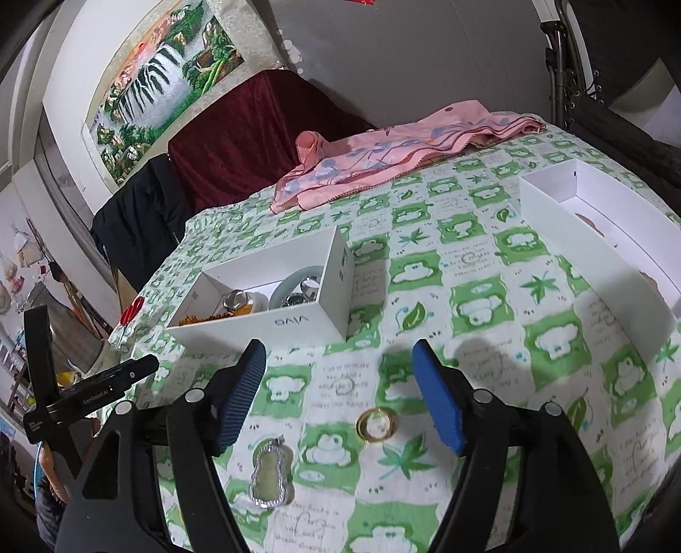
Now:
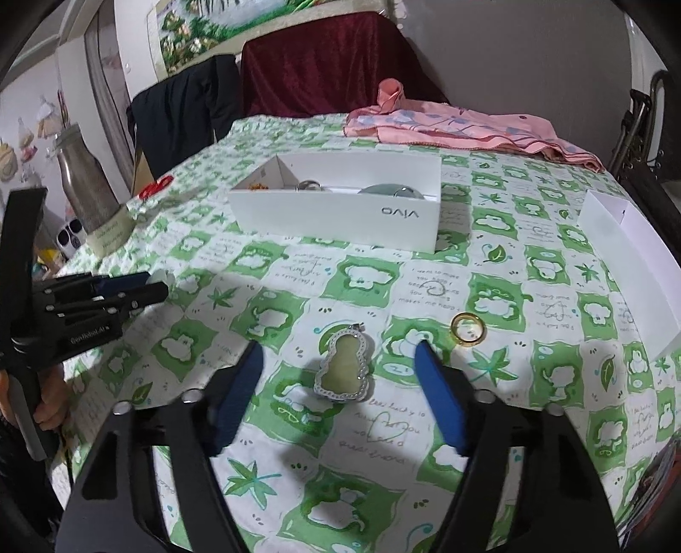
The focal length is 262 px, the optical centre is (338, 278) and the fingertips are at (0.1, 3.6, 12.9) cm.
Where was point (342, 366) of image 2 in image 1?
[269, 476]
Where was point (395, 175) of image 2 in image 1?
[306, 257]
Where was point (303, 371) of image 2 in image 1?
[245, 482]
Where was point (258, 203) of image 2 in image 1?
[190, 335]
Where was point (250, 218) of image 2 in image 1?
[194, 345]
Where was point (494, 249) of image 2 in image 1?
[411, 311]
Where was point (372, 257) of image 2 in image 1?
[288, 363]
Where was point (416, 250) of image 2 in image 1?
[328, 343]
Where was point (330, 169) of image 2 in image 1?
[250, 270]
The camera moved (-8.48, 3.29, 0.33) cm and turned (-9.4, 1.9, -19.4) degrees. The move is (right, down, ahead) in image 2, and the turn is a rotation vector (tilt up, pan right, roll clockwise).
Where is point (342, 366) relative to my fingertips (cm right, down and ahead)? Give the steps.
Same point in image 1: (269, 476)
Lens distortion: too large to triangulate
Estimated depth ≈ 13.4 cm
Right of the camera = (x − centre x) × depth / focal length = (342 − 338) × 13.4 / 262 = 0.2 cm
Down from the camera = (y − centre y) × depth / focal length = (366 − 278) × 13.4 / 262 = 4.5 cm
Offset = (right, down, depth) − fingertips = (0.2, 4.5, 13.4) − (0.1, 3.6, 12.9) = (0.1, 0.9, 0.5) cm
Between the fingers? maybe
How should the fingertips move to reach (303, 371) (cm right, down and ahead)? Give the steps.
Same point in image 1: (245, 482)
Lens distortion: too large to triangulate
Estimated depth ≈ 13.8 cm
Right of the camera ≈ -1.9 cm
Down from the camera ≈ 5.2 cm
Offset = (right, down, depth) − fingertips = (-1.9, 5.2, 13.8) − (0.1, 3.6, 12.9) = (-2.0, 1.6, 0.9) cm
Between the fingers? maybe
